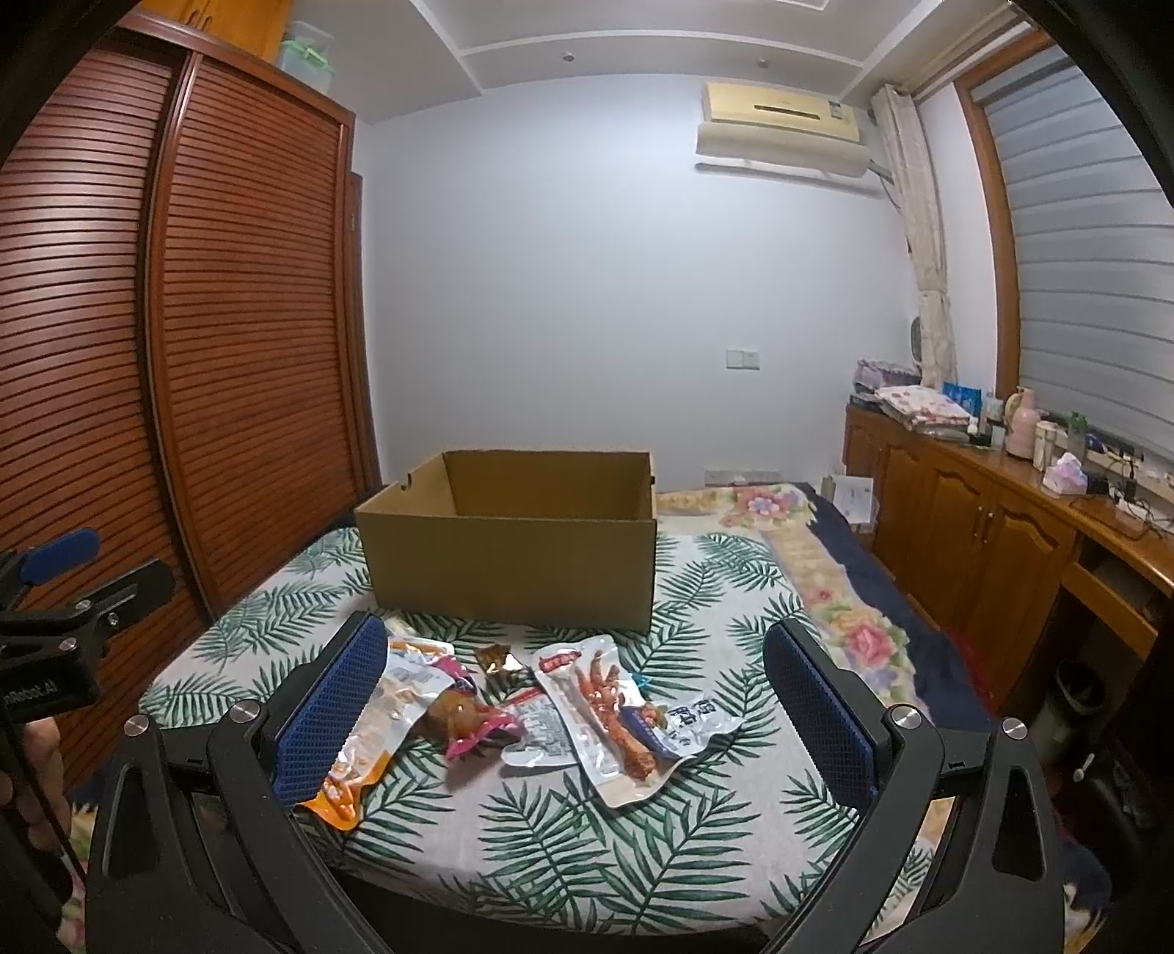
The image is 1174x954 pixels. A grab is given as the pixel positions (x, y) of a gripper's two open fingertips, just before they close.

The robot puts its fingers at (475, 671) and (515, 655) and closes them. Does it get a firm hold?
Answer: Yes

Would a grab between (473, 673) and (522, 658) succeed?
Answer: Yes

